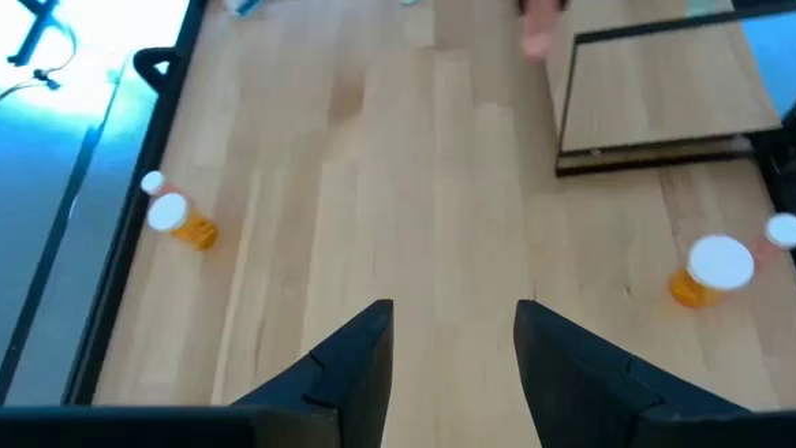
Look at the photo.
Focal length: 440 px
left or right from the fingertips to the small orange bottle located at [714, 275] = right
the small orange bottle located at [714, 275] ahead of fingertips along the gripper's axis (centimeters) = 22
